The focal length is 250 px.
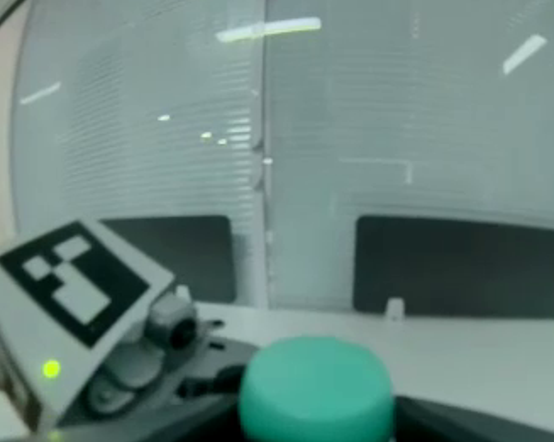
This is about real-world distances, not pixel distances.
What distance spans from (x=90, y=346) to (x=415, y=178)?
2.081 ft

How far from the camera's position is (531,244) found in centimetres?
44.0

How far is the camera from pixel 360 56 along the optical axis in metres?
0.566

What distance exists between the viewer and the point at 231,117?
2.164ft

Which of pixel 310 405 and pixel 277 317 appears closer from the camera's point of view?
pixel 310 405

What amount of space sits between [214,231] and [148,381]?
58.3cm

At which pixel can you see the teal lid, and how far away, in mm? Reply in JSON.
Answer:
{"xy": [315, 398], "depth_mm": 66}

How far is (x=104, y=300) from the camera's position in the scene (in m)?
0.093

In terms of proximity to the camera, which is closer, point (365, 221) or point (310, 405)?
point (310, 405)

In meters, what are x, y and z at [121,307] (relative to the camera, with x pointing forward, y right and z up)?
(0.098, -0.068, -0.034)

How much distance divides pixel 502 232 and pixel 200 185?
76.9cm

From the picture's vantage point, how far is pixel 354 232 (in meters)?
0.563

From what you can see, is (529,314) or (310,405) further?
(529,314)

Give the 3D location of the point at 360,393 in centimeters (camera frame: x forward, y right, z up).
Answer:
(6.7, 2.6, -5.5)

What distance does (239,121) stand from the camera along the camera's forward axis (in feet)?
2.145

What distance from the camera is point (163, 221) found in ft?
2.289

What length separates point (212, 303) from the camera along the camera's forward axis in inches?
26.96

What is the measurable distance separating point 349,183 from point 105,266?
1.831 ft
